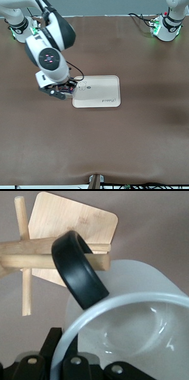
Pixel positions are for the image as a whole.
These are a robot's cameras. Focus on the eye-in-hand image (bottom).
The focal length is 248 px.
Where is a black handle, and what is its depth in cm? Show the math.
Position in the image: (78, 268)
Edge pixels: (59, 237), (98, 301)
Span in pixels = sqrt((98 - 59)**2 + (301 - 237)**2) = 75 px
True span ~ 3.9 cm
Depth = focal length * true span / span in pixels = 248 * 3.9 / 75 = 12.9 cm
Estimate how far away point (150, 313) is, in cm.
19.4
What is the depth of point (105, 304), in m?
0.117
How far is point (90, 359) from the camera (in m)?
0.126
